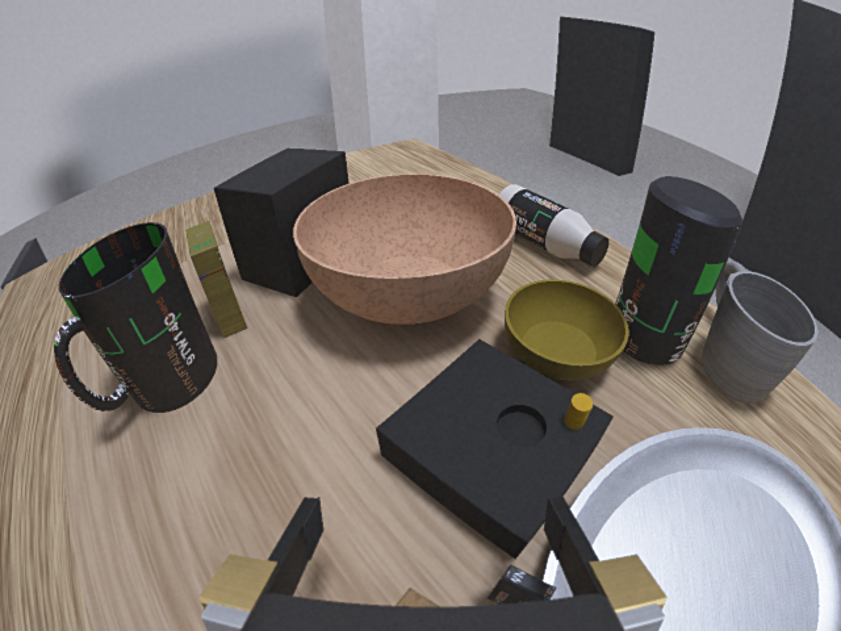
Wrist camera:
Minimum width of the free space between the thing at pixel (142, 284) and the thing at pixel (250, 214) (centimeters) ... 7.3 centimetres
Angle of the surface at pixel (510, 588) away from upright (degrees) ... 1 degree
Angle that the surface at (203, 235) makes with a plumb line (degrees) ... 90 degrees
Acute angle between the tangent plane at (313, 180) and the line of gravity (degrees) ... 0 degrees
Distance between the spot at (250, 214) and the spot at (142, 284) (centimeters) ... 12.2 centimetres
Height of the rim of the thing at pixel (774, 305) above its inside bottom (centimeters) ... 6.0 centimetres
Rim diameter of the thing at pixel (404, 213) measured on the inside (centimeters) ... 15.5 centimetres
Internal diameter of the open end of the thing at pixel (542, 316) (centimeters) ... 8.0 centimetres
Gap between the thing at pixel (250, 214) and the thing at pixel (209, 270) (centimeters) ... 2.2 centimetres
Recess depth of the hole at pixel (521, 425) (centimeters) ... 0.7 centimetres
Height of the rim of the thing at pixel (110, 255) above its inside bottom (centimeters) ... 10.3 centimetres
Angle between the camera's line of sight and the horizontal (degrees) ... 41 degrees
